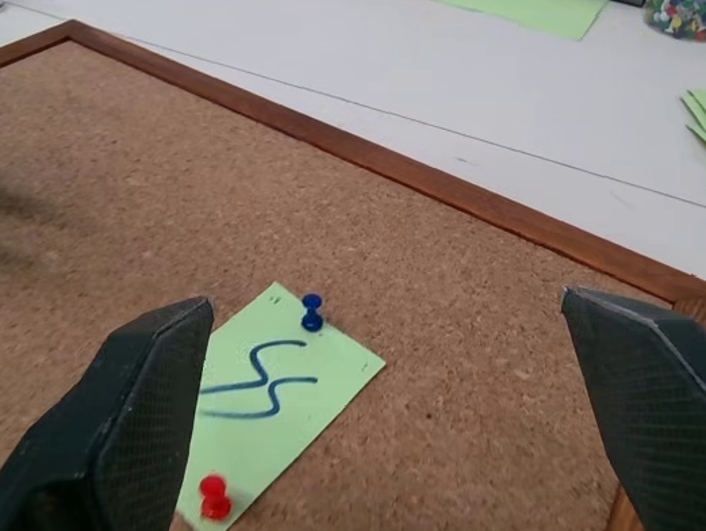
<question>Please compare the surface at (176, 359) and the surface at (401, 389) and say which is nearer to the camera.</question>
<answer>the surface at (176, 359)</answer>
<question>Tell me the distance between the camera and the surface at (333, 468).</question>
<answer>6.1 in</answer>
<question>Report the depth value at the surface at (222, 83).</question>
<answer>11.5 in</answer>
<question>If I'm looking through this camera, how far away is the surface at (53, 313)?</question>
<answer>7.2 in</answer>
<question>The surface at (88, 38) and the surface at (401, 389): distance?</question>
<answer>11.6 in</answer>
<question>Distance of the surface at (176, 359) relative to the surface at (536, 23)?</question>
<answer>16.3 in</answer>
